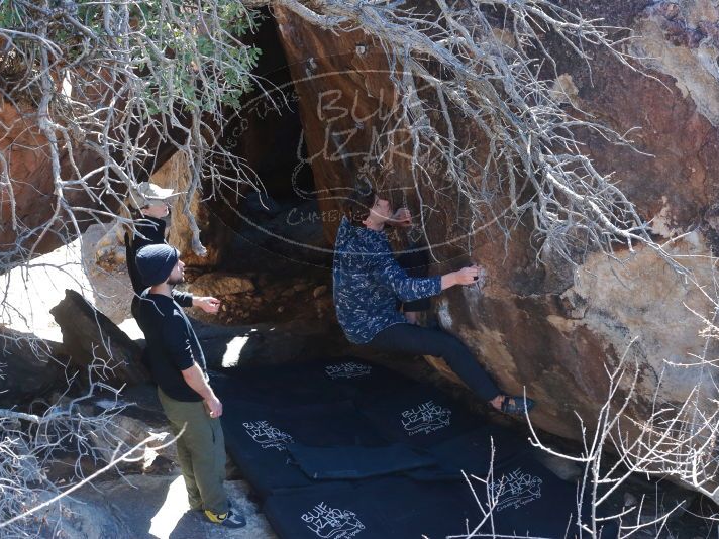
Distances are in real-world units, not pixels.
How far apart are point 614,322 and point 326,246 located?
400 centimetres

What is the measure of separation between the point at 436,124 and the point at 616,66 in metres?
0.91

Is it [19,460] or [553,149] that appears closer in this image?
[19,460]

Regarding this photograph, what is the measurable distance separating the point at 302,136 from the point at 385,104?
2324 mm

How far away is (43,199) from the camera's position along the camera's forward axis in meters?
4.96

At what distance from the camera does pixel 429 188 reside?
4.65m

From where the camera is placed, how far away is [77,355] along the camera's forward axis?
4.96 m

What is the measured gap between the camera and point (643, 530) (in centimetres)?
409

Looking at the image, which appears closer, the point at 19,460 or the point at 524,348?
the point at 19,460

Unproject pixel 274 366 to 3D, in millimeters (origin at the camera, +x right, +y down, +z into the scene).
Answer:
(-529, 604, 5480)

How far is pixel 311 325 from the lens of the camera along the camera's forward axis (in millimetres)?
6083

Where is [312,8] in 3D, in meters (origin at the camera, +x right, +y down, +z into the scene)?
(-0.22, -1.24, 4.20)

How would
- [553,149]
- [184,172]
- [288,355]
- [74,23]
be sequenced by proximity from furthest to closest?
[184,172]
[288,355]
[553,149]
[74,23]

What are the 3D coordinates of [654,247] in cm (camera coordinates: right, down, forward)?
(118, -9, 352)

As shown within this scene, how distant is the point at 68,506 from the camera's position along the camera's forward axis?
353cm

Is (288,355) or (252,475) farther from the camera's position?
(288,355)

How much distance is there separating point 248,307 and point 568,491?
364 cm

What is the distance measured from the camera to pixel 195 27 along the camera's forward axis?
3952 millimetres

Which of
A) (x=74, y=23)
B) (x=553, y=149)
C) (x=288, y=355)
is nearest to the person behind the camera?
(x=74, y=23)

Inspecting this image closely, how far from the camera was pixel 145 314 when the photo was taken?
11.6 ft

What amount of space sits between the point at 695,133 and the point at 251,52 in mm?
2018

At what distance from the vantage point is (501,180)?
416 centimetres

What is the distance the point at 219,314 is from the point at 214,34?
3665 millimetres
